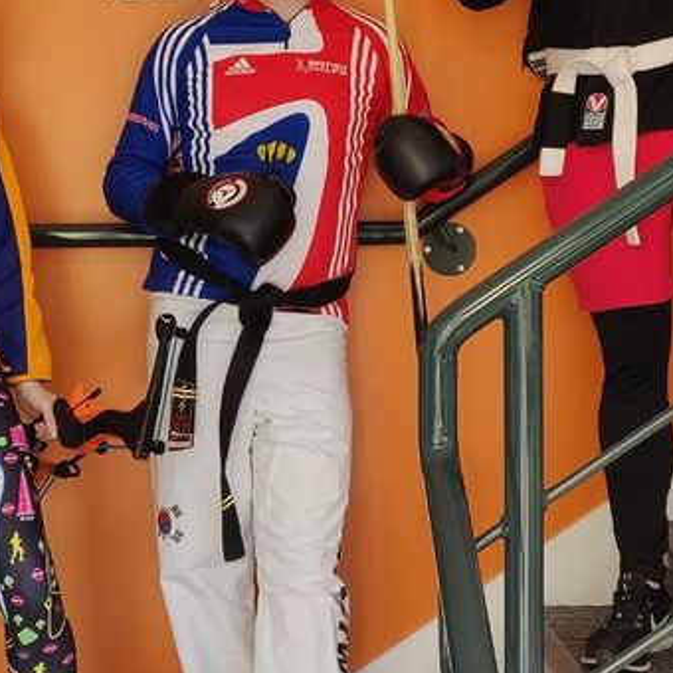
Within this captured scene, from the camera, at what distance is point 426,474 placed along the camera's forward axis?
163cm

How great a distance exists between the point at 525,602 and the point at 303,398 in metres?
0.94

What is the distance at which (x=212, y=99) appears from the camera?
254cm

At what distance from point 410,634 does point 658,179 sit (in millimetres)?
1603

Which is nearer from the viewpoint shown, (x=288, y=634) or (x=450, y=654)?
(x=450, y=654)

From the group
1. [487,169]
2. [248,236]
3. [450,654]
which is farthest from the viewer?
[487,169]

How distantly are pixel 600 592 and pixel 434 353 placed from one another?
1421 mm

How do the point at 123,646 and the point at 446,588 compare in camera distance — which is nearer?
the point at 446,588

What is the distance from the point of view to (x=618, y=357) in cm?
250

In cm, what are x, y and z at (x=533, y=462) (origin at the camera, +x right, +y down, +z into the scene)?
(21, 13, 161)

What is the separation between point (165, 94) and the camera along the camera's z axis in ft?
8.43

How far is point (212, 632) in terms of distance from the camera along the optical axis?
2.54 m

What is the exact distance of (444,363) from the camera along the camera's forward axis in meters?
1.64

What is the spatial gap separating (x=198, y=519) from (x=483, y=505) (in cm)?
68

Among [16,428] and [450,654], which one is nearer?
[450,654]

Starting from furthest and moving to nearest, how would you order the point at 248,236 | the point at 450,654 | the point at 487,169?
the point at 487,169
the point at 248,236
the point at 450,654

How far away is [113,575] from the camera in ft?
9.54

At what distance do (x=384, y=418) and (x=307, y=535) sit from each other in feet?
1.58

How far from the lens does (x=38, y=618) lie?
239cm

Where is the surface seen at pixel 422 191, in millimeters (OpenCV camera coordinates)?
(139, -237, 2365)

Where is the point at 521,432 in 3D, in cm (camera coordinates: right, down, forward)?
(20, 10, 160)

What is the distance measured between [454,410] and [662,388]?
37.5 inches

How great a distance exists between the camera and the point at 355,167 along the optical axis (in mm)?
2577
